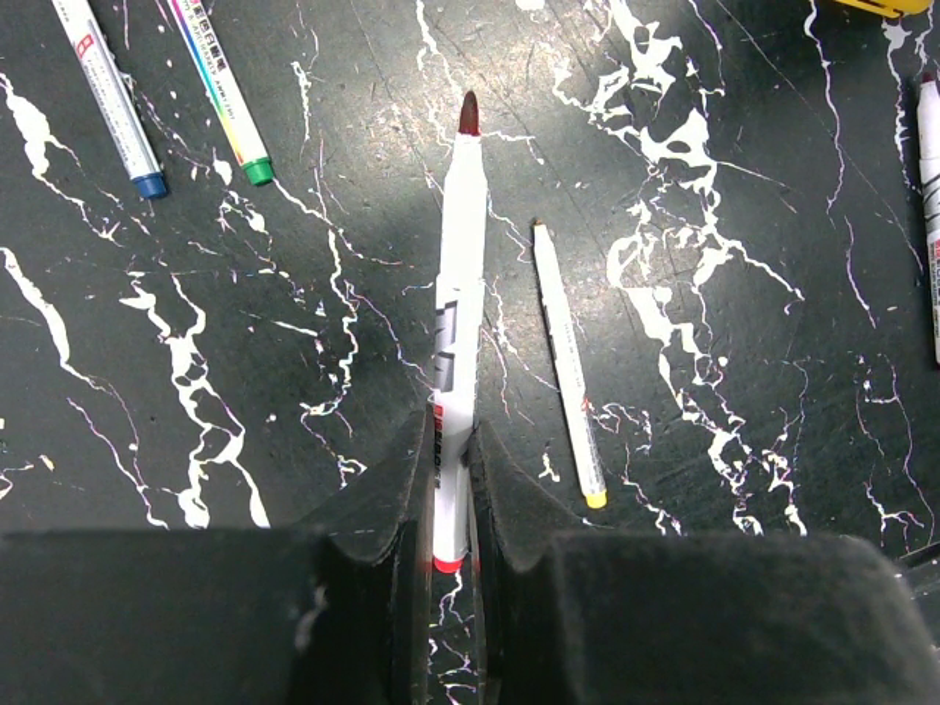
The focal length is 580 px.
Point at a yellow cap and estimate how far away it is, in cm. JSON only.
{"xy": [595, 500], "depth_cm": 25.9}
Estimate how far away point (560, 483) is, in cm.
26.5
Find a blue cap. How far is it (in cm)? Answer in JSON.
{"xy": [152, 187], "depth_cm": 20.9}
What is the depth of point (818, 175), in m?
0.235
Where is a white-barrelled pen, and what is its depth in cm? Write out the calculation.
Position in the image: (566, 356)
Opposite edges: (539, 222), (596, 507)
Apparent size = sqrt((596 - 539)^2 + (507 - 222)^2) = 291 px
Actual size: about 12.8 cm
Depth = focal length * actual size / apparent size = 580 * 12.8 / 291 = 25.5 cm
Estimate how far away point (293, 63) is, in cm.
20.9
